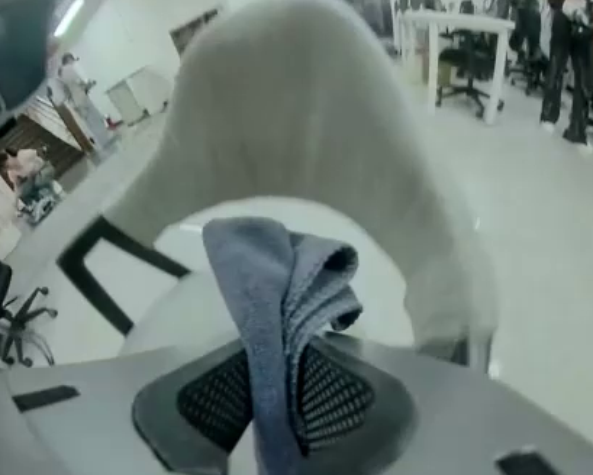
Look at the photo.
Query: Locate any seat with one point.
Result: (x=166, y=301)
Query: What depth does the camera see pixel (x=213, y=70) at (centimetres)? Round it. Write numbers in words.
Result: Twenty-four centimetres.
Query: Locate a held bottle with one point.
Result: No held bottle in this image.
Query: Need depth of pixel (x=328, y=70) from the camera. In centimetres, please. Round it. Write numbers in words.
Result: Nineteen centimetres.
